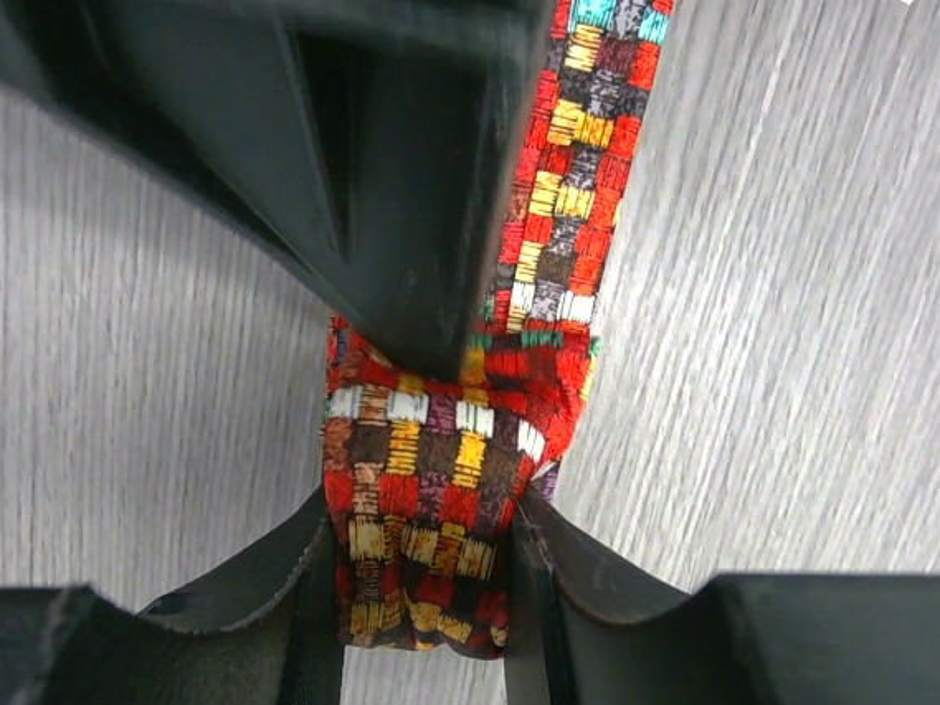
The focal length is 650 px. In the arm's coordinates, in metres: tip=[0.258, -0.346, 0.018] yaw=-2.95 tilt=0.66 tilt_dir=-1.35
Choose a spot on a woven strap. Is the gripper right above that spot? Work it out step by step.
Woven strap: pixel (432, 463)
Spot straight below the gripper: (431, 479)
Gap right in the image: about 0.001 m
Gap up in the image: about 0.015 m
Image right, in the arm's axes = (cos(yaw), sin(yaw)) = (cos(-2.95), sin(-2.95)) = (-0.982, -0.190)
Image up, in the arm's axes = (-sin(yaw), cos(yaw)) = (0.190, -0.982)
Move = gap right * image right + gap up * image up = 0.001 * (-0.982, -0.190) + 0.015 * (0.190, -0.982) = (0.002, -0.015) m
Goal = tip + move = (0.258, -0.346) + (0.002, -0.015) = (0.260, -0.361) m
Length of the move = sqrt(0.002^2 + (-0.015)^2) = 0.015 m
Lined up (within 0.02 m)? 0.015 < 0.02, so yes
